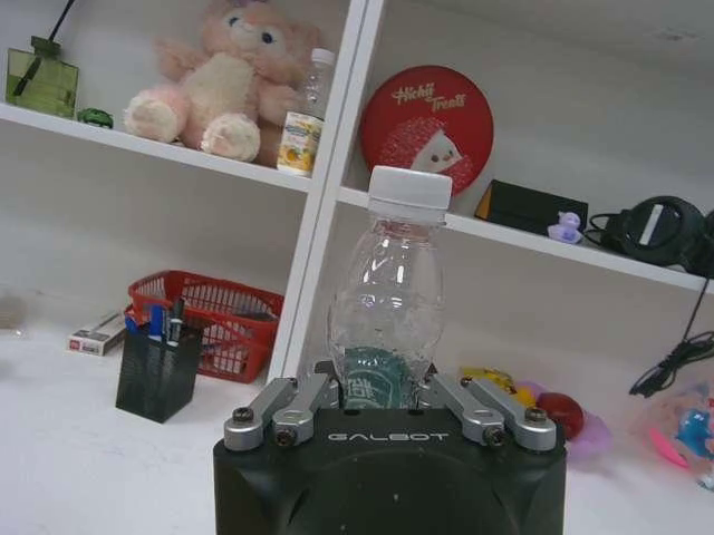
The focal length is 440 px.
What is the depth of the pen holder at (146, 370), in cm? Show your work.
Real size ~ 9.5 cm
Endpoints: (120, 367), (194, 378)
Size in the image = sqrt((194 - 120)**2 + (378 - 367)**2) = 75 px
Distance = focal length * real size / size in the image = 440 * 9.5 / 75 = 55.7 cm
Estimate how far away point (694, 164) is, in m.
0.783
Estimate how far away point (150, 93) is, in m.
0.588
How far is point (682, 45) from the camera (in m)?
0.656
